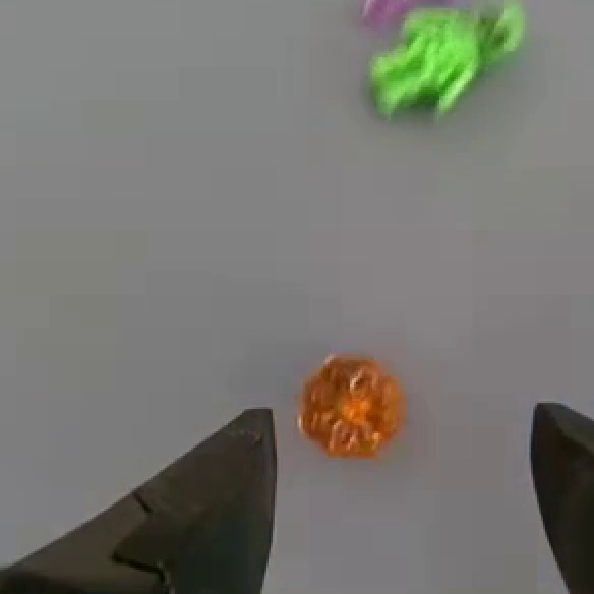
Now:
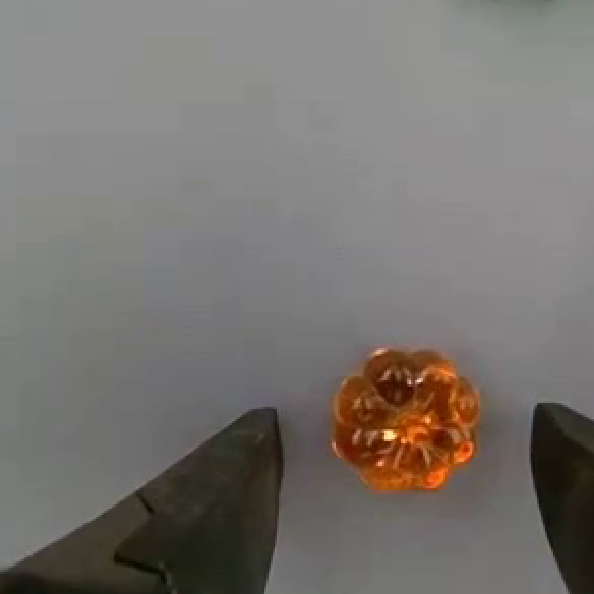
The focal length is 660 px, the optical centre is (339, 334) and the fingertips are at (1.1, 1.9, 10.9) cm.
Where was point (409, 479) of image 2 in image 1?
[355, 449]
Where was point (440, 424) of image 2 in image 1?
[374, 408]
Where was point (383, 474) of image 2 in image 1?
[336, 446]
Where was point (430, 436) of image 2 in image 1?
[368, 417]
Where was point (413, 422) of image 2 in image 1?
[355, 407]
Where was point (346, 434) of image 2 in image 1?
[308, 417]
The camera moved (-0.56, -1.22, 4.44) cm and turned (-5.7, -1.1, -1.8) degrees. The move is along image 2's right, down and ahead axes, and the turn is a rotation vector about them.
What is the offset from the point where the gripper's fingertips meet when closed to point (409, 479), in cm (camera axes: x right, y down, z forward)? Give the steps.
In image 1: (355, 449)
Lens distortion: small
With the camera's turn undone = (355, 449) rotated by (5.7, 1.1, 1.8) degrees = (365, 383)
Parallax in y = 383 - 479 = -96 px
Pixels from centre = 383 - 334 = 49 px
Depth = (focal length · move down - pixels from centre · move ahead) / parallax = (660 · (-1.22) - 49 · 4.44) / (-96) = (-805.2 - 217.56) / (-96) = -1022.76 / (-96) = 10.7 cm
Right of the camera = (x - centre x) · depth / focal length = (409 - 339) · 10.7 / 660 = 1.1 cm
Down from the camera = (y - centre y) · depth / focal length = (479 - 334) · 10.7 / 660 = 2.4 cm
From the fingertips = (right, down, depth) - fingertips = (1.1, 2.4, 10.7) - (1.1, 1.9, 10.9) = (0.0, 0.5, -0.2) cm
Between the fingers? yes
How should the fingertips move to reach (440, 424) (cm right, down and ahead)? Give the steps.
In image 1: (374, 408)
Lens distortion: small
With the camera's turn undone = (374, 408) rotated by (5.7, 1.1, 1.8) degrees = (385, 343)
Parallax in y = 343 - 424 = -81 px
Pixels from centre = 343 - 334 = 9 px
Depth = (focal length · move down - pixels from centre · move ahead) / parallax = (660 · (-1.22) - 9 · 4.44) / (-81) = (-805.2 - 39.96) / (-81) = -845.16 / (-81) = 10.4 cm
Right of the camera = (x - centre x) · depth / focal length = (440 - 339) · 10.4 / 660 = 1.6 cm
Down from the camera = (y - centre y) · depth / focal length = (424 - 334) · 10.4 / 660 = 1.4 cm
From the fingertips = (right, down, depth) - fingertips = (1.6, 1.4, 10.4) - (1.1, 1.9, 10.9) = (0.5, -0.5, -0.5) cm
Between the fingers? yes
